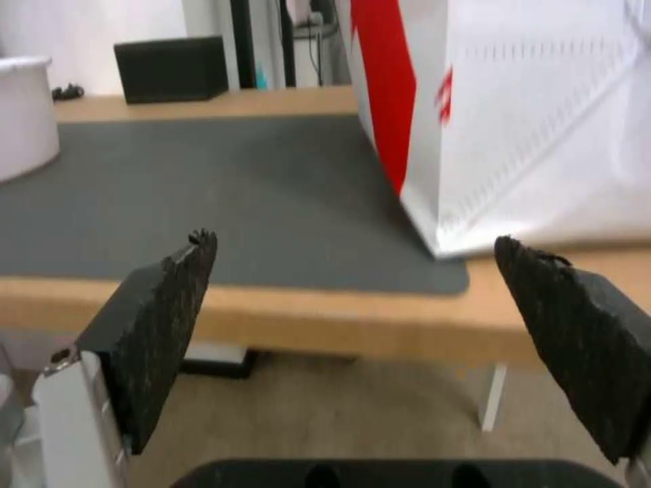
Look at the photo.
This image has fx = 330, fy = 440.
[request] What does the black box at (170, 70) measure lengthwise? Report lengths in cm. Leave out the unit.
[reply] 23.4
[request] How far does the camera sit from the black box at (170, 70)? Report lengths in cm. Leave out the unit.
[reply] 71.7
